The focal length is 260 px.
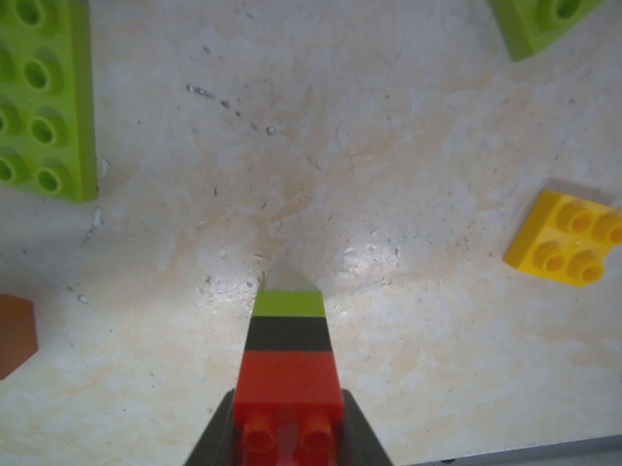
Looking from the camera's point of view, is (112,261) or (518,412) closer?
(112,261)

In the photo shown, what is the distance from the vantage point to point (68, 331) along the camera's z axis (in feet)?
0.395

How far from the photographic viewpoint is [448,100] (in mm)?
100

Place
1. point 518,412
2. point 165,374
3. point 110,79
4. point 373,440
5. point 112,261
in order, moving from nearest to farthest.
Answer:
point 373,440 < point 110,79 < point 112,261 < point 165,374 < point 518,412

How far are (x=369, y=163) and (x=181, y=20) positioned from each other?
0.079 metres

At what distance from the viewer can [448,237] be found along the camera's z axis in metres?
0.117

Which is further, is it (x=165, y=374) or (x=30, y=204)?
(x=165, y=374)

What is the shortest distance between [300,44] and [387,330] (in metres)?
0.119

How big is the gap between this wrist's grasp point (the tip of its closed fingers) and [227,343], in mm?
51

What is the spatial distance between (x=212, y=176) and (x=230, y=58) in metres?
0.038

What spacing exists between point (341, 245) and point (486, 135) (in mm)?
66

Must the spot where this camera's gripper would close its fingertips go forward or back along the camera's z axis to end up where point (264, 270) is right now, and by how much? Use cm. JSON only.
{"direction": "forward", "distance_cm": 2.5}

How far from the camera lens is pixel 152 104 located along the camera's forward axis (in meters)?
0.092

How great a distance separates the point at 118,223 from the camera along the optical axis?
10.5 centimetres

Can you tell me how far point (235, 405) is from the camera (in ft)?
0.209

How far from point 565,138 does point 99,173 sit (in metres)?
0.178

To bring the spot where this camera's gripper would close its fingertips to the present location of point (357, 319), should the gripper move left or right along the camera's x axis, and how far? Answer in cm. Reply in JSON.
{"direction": "right", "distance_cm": 2.9}

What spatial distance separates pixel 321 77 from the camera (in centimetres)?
9.4

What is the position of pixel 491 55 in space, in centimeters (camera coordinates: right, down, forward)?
(6.0, -5.5, 9.6)

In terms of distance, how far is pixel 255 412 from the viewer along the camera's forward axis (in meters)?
0.064

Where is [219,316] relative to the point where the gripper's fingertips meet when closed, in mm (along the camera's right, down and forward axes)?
(-38, -17, 31)

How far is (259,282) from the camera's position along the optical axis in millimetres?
118

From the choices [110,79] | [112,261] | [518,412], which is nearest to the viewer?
[110,79]

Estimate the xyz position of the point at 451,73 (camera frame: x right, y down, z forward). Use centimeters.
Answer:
(4.8, -5.1, 9.7)

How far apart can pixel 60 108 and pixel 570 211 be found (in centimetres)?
18.6

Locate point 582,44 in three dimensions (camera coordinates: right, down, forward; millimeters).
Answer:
(88, -57, 97)

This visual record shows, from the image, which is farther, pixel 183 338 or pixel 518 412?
pixel 518 412
